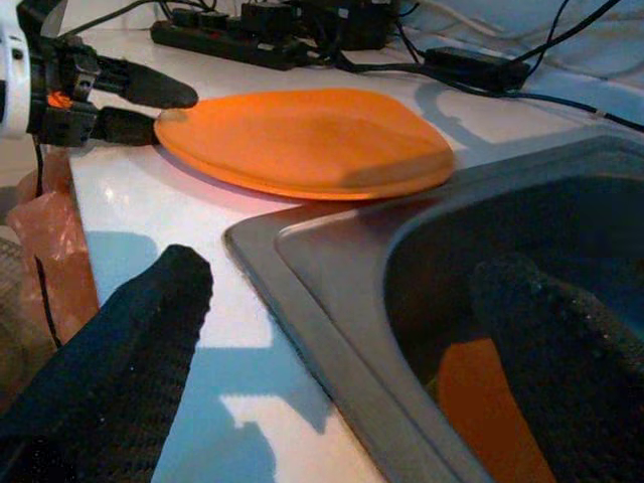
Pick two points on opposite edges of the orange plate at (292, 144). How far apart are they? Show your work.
Real span ≈ 22.4 cm
Edge pixels: (163, 144), (447, 144)
Span in the image = 447 - 163 = 284 px
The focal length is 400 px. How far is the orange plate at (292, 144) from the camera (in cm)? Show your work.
Distance = focal length * real span / span in the image = 400 * 22.4 / 284 = 31.5 cm
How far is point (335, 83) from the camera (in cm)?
51.9
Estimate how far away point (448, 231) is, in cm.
28.8
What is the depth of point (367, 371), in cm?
16.2
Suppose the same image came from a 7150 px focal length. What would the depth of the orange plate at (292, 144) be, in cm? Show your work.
Distance = focal length * real span / span in the image = 7150 * 22.4 / 284 = 563.9 cm
